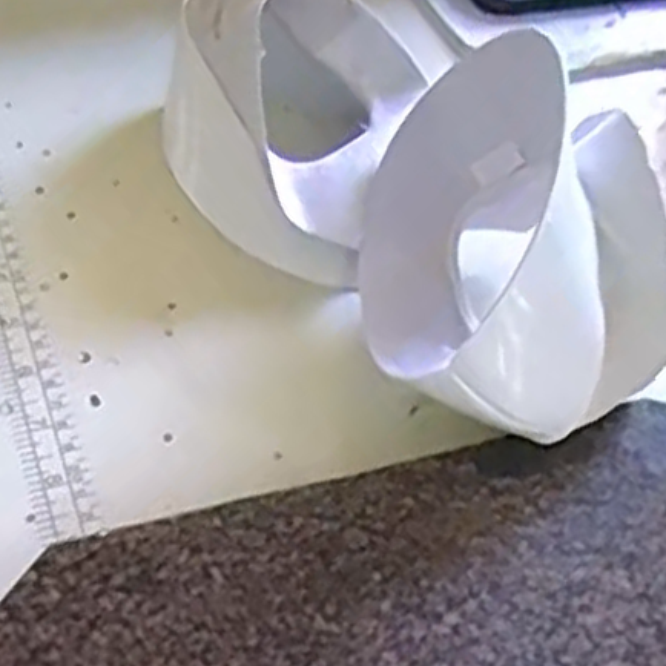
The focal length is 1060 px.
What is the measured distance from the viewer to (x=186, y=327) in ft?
1.402

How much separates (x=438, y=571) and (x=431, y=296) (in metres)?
0.127

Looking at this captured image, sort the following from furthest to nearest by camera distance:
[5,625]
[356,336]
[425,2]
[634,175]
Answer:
[425,2] → [356,336] → [634,175] → [5,625]

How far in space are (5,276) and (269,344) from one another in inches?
4.41

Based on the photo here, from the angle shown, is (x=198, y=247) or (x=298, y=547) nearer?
(x=298, y=547)

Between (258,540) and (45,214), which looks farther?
(45,214)

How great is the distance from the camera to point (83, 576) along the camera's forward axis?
0.330 m

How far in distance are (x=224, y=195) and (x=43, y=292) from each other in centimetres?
9.5

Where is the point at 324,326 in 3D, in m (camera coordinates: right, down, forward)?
(-0.004, -0.003, 0.440)

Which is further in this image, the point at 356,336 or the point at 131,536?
the point at 356,336

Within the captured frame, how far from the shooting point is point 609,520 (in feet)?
1.252

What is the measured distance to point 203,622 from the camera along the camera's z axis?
1.075 ft

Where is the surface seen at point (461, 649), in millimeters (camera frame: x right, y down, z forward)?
(40, 100, 338)

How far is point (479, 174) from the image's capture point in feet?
1.434

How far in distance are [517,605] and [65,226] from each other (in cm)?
24.5

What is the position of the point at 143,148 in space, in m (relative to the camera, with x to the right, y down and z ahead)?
(-0.089, -0.087, 0.495)

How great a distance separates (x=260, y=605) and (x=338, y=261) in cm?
16.6

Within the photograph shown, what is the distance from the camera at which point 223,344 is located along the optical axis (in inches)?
16.77

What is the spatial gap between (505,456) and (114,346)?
0.512 ft

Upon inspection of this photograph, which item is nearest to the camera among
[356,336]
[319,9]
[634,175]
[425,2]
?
[634,175]

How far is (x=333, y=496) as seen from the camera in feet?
1.204

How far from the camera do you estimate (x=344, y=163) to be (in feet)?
1.529

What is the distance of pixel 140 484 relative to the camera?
14.84 inches
